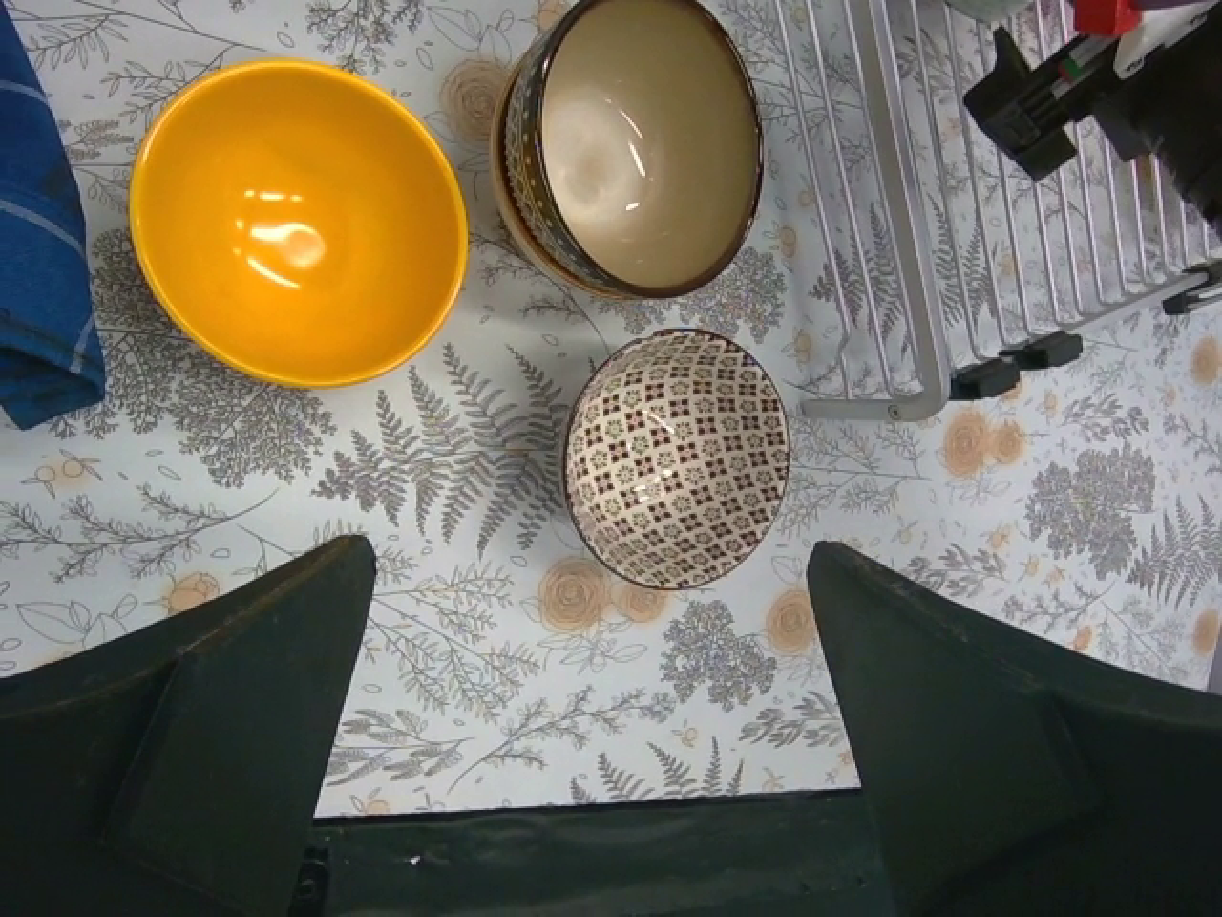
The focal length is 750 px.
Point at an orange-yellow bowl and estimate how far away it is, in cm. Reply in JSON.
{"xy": [298, 218], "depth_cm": 29.0}
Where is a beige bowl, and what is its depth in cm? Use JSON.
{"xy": [634, 138], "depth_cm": 31.7}
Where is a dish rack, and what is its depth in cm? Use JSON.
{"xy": [951, 276], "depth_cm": 47.0}
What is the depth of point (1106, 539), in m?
0.572
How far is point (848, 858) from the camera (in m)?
0.491
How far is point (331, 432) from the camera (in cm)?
32.6
